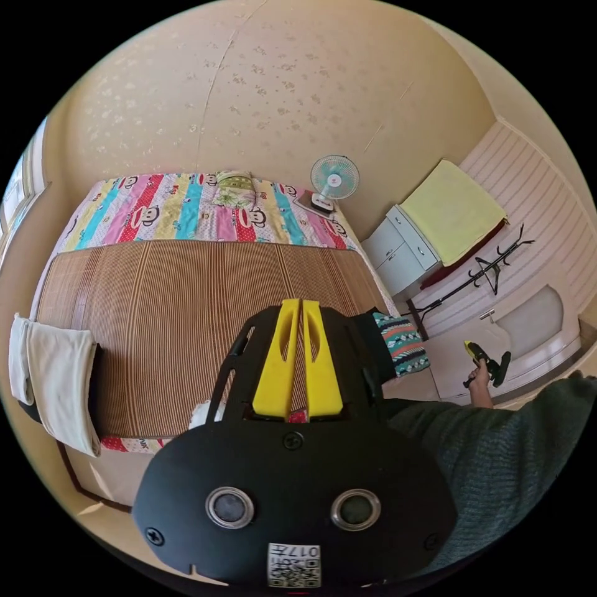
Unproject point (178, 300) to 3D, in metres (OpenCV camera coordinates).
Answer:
(-0.473, -0.016, 0.577)

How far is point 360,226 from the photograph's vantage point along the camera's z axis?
2064 mm

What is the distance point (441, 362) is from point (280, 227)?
251.8 centimetres

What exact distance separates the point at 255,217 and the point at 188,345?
823 mm

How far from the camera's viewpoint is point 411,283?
5.773ft

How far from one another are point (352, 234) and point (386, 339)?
90.6cm

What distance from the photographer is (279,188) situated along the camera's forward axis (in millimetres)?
1274

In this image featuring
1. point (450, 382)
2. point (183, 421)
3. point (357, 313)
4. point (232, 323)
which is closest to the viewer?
point (183, 421)

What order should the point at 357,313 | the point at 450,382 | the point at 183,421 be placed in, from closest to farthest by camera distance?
the point at 183,421, the point at 357,313, the point at 450,382

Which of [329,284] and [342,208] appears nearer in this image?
[329,284]

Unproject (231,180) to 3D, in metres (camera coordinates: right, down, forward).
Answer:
(-0.494, -0.860, 0.984)

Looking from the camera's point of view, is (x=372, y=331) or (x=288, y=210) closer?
(x=372, y=331)

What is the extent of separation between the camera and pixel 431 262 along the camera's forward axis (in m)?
1.49

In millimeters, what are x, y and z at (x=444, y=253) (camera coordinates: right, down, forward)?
(1525, -542, 1457)

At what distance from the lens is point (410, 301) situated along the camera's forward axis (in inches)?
93.18

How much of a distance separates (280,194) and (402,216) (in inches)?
57.13

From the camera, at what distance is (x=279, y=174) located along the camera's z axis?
4.036 feet

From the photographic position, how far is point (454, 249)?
1353 mm

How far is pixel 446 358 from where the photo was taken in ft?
5.87

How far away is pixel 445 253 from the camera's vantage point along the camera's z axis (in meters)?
1.44

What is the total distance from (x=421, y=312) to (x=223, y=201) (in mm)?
2612

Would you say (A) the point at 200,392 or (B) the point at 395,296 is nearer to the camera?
(A) the point at 200,392

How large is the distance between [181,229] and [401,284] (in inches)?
84.64
